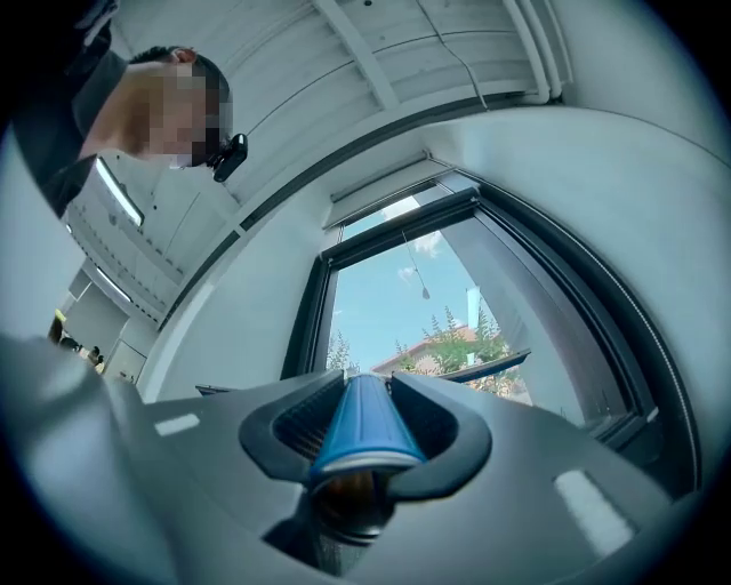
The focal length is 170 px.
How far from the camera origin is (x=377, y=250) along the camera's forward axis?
688 mm

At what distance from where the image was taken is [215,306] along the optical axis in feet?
0.99

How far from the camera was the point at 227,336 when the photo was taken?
0.30 meters

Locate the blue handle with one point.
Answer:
[360, 430]

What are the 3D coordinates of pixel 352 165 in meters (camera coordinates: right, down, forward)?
(-0.118, -0.852, 1.054)

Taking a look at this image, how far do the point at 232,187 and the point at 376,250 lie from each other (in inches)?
68.47

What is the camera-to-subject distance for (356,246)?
0.69 m

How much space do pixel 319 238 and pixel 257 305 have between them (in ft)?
1.67

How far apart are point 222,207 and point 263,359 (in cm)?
172.1

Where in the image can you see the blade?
(468, 368)

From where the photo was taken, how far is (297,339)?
1.548ft

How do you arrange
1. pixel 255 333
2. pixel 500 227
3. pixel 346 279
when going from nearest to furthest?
pixel 255 333, pixel 500 227, pixel 346 279

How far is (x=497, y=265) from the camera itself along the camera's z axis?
18.84 inches

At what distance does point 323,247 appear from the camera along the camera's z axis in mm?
830

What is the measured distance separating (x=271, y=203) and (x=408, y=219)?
4.507 ft

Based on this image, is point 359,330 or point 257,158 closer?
point 359,330

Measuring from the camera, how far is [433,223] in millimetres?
587

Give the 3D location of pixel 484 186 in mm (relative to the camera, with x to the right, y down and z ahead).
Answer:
(417, -363, 503)
